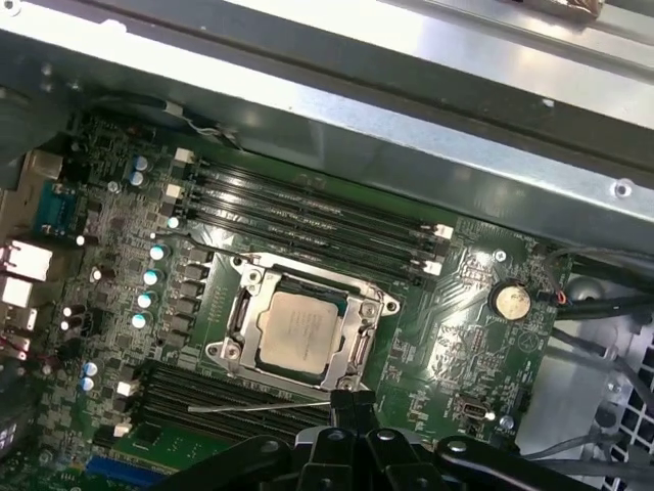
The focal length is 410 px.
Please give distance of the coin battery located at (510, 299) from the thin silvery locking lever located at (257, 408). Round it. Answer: Approximately 16 centimeters.
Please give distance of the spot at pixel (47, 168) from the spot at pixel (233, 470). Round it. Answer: Approximately 20 centimeters.
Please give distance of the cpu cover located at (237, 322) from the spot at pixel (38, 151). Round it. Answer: Approximately 14 centimeters.
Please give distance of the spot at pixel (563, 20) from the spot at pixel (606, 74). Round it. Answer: Approximately 4 centimeters.
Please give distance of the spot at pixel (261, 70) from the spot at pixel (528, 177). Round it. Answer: Approximately 6 centimeters.
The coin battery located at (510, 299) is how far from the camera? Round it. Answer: Approximately 23 centimeters.
